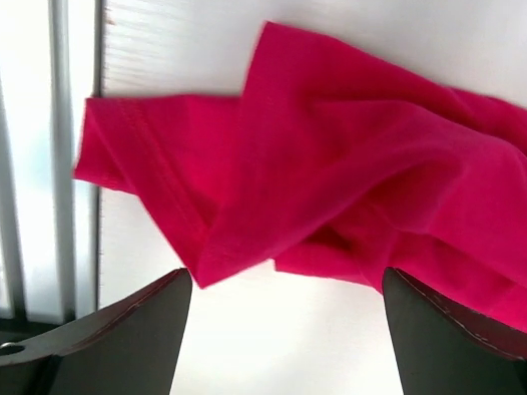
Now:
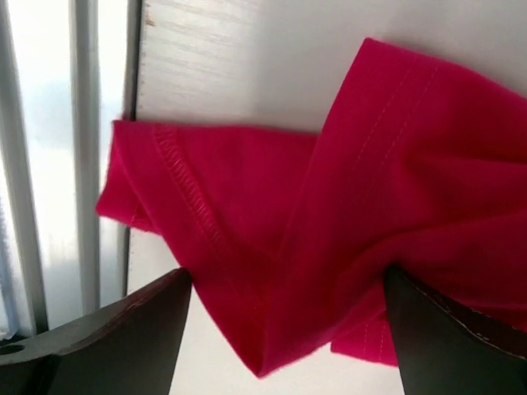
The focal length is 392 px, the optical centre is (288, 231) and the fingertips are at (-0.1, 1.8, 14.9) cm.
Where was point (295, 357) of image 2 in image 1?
[236, 270]
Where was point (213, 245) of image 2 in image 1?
[172, 190]
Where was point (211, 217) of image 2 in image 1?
[168, 168]
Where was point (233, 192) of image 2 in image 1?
[185, 148]
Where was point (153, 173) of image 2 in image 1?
[123, 138]
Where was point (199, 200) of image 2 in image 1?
[159, 156]
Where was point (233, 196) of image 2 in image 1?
[185, 151]
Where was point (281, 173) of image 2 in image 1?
[218, 126]
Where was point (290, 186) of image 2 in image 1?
[225, 135]
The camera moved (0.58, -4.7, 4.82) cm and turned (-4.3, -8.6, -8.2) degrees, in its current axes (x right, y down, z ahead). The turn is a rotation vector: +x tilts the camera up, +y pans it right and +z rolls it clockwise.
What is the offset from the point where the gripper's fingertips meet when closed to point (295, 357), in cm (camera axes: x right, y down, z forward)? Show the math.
In image 1: (236, 270)
Lens distortion: small
Corrected for the turn = (236, 270) rotated by (4.3, 8.6, 8.2) degrees = (292, 237)
Shift in y = 237 − 357 = -120 px
Pixels from centre = 237 − 231 = 6 px
Depth = (focal length × move down − pixels from centre × move ahead) ÷ shift = (392 × (-4.7) − 6 × 4.82) ÷ (-120) = (-1842.4 − 28.92) ÷ (-120) = -1871.32 ÷ (-120) = 15.6 cm
Right of the camera = (x − centre x) × depth ÷ focal length = (295 − 288) × 15.6 ÷ 392 = 0.3 cm
Down from the camera = (y − centre y) × depth ÷ focal length = (357 − 231) × 15.6 ÷ 392 = 5.0 cm
From the fingertips = (right, down, depth) − fingertips = (0.3, 5.0, 15.6) − (-0.1, 1.8, 14.9) = (0.4, 3.2, 0.7) cm
Between the fingers? no
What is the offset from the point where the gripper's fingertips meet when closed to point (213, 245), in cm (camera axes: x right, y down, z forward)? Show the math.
In image 1: (172, 190)
Lens distortion: small
Corrected for the turn = (172, 190) rotated by (4.3, 8.6, 8.2) degrees = (241, 150)
Shift in y = 150 − 245 = -95 px
Pixels from centre = 150 − 231 = -81 px
Depth = (focal length × move down − pixels from centre × move ahead) ÷ shift = (392 × (-4.7) − (-81) × 4.82) ÷ (-95) = (-1842.4 − (-390.42)) ÷ (-95) = -1451.98 ÷ (-95) = 15.3 cm
Right of the camera = (x − centre x) × depth ÷ focal length = (213 − 288) × 15.3 ÷ 392 = -2.9 cm
Down from the camera = (y − centre y) × depth ÷ focal length = (245 − 231) × 15.3 ÷ 392 = 0.5 cm
From the fingertips = (right, down, depth) − fingertips = (-2.9, 0.5, 15.3) − (-0.1, 1.8, 14.9) = (-2.8, -1.3, 0.4) cm
Between the fingers? maybe
